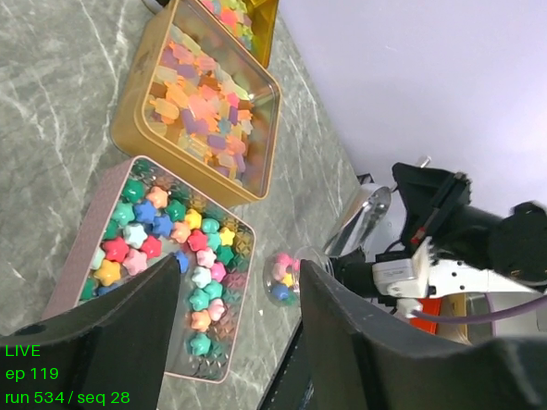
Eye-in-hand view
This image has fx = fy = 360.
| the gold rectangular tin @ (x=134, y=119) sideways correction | Left: 10.5 cm |
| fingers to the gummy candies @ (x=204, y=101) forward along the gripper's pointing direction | 31.4 cm |
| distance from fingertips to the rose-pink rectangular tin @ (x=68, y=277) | 19.9 cm |
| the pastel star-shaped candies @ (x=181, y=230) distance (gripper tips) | 24.3 cm |
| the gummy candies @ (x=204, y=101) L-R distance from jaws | Left: 5.8 cm |
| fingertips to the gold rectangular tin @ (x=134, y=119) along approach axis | 19.9 cm |
